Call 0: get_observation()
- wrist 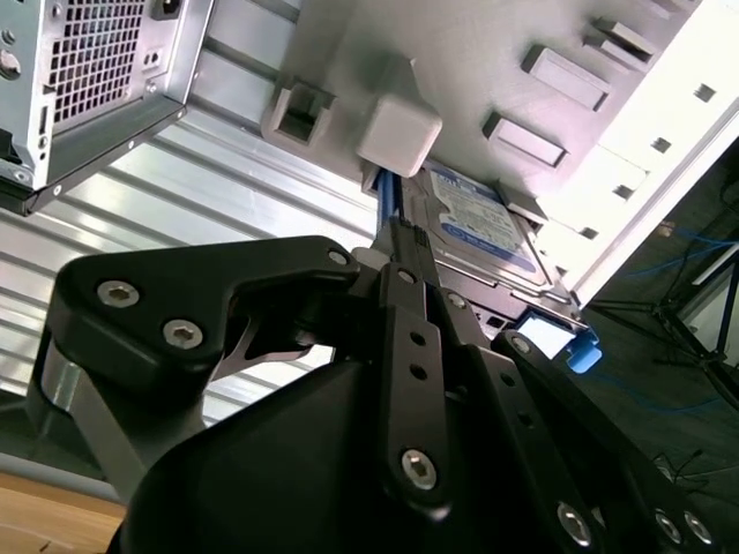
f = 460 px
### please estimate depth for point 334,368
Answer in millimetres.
87

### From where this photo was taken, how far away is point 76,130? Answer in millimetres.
217

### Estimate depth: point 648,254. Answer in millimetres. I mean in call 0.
1297

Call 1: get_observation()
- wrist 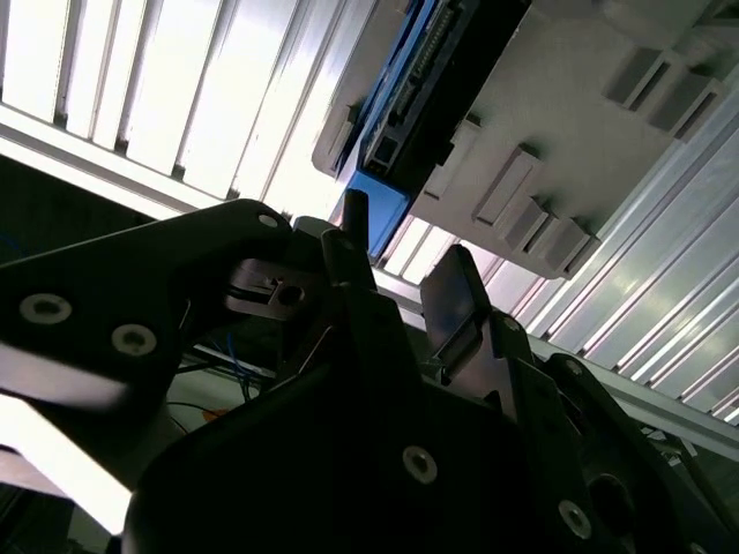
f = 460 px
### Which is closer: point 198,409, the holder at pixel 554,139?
holder at pixel 554,139

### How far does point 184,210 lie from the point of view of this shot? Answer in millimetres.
332

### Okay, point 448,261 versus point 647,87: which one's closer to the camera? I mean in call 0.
point 448,261

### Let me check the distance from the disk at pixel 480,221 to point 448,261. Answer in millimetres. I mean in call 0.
72

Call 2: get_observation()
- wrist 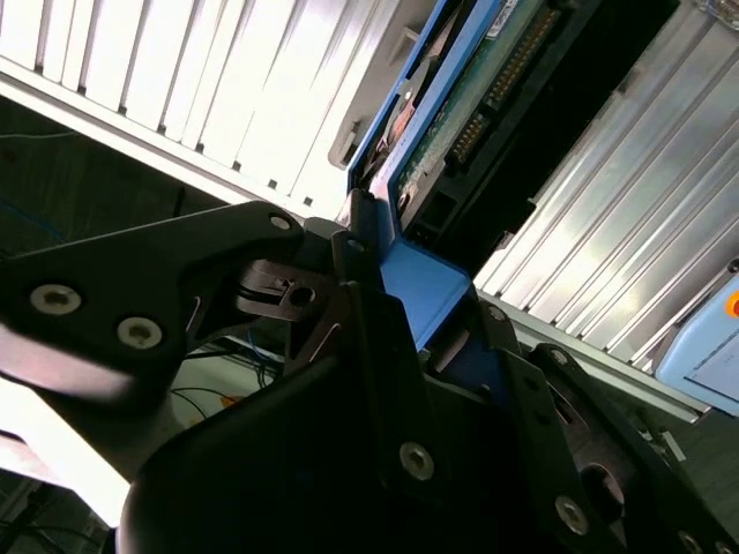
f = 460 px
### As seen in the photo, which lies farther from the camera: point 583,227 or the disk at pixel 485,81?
point 583,227

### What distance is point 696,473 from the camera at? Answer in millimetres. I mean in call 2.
1812

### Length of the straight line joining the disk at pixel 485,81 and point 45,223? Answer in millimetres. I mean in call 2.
1702

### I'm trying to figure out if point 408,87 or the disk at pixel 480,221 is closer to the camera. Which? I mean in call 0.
point 408,87

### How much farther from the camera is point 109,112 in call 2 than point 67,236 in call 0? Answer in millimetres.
63

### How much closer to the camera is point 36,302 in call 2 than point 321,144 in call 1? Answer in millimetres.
234

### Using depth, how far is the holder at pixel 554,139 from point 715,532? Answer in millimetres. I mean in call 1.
257

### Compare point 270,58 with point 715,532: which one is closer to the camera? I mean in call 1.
point 715,532

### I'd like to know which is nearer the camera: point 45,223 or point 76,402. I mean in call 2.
point 76,402

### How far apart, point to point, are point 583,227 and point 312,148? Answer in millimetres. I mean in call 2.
294

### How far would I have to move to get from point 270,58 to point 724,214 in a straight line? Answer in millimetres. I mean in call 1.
334

